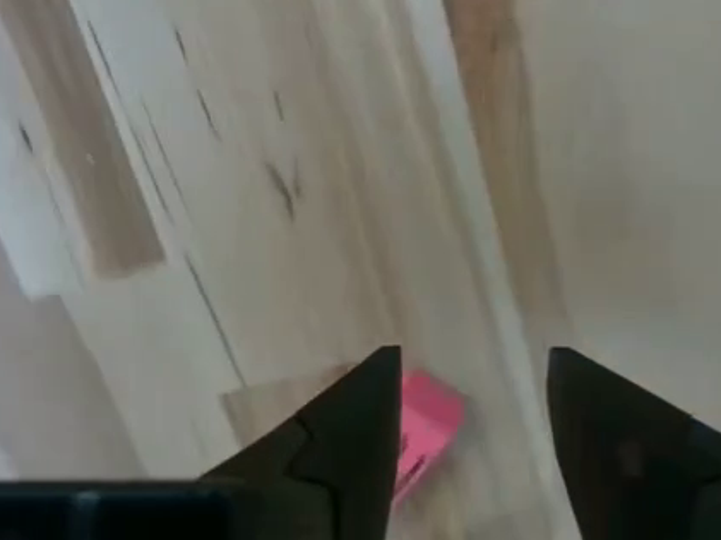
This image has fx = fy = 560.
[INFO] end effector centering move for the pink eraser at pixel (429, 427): 1 cm to the left, then 4 cm down.
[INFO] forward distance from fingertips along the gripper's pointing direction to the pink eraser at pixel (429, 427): 4 cm.
